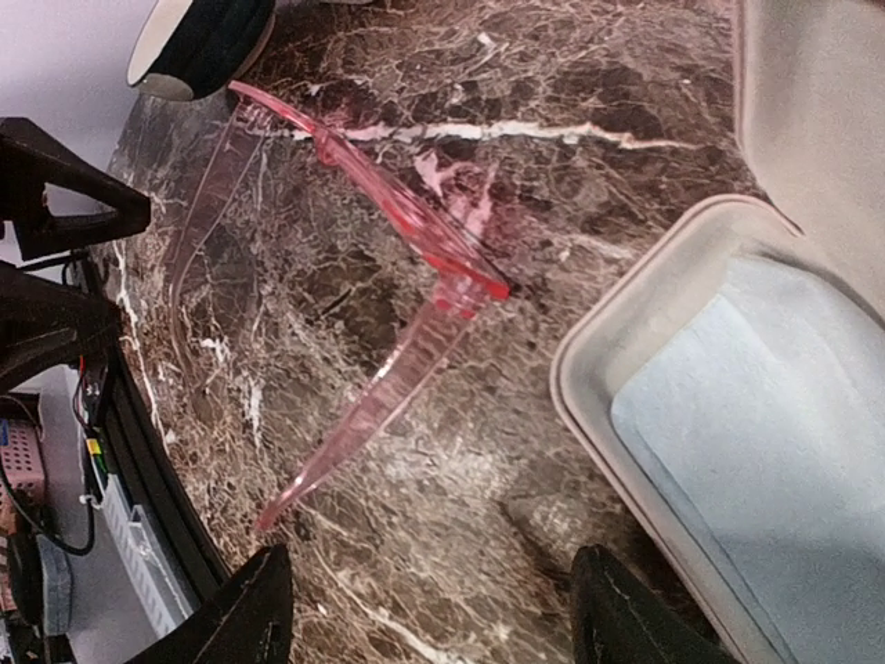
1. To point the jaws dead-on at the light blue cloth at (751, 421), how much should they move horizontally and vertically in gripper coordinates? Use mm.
72 mm to the right and 31 mm up.
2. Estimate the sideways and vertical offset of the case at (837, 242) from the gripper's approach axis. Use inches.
3.2 in to the right and 2.9 in up.
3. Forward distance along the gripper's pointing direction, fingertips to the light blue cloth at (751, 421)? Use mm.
10 mm.
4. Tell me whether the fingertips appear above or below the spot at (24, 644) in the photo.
Above.
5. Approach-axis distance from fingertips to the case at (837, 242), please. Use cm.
0.9 cm.
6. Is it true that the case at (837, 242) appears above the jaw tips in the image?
Yes.
